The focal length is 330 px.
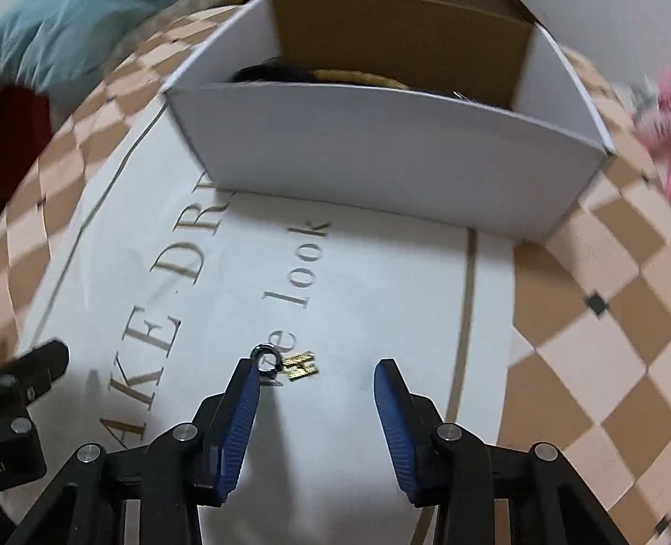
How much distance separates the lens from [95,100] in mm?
249

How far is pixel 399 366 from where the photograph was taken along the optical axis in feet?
0.425

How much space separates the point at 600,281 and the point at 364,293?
13.1 centimetres

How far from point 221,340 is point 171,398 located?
35 millimetres

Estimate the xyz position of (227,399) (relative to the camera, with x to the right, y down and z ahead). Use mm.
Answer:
(-30, 36, 86)

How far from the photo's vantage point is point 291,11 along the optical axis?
168 mm

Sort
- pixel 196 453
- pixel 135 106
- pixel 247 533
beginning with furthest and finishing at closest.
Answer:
1. pixel 135 106
2. pixel 247 533
3. pixel 196 453

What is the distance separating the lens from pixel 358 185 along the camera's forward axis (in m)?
0.147

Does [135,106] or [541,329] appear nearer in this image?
[541,329]

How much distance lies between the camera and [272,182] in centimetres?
15.8

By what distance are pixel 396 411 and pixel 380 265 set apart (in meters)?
0.077

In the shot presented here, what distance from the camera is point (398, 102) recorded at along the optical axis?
3.98 inches

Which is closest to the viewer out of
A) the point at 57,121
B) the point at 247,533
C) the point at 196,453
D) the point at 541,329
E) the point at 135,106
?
the point at 196,453

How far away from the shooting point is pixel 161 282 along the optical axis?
151 mm

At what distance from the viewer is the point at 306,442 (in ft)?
0.386

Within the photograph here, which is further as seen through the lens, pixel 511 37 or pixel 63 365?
pixel 511 37

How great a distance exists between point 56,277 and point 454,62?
29.2 cm

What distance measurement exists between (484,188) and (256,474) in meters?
0.149

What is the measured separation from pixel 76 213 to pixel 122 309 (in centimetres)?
9.8

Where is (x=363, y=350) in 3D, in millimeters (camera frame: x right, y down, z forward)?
(12, 31, 133)

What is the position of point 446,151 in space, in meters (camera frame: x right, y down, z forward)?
(0.042, -0.046, 0.116)

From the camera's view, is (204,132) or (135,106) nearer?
(204,132)

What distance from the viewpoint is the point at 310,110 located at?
0.112 metres
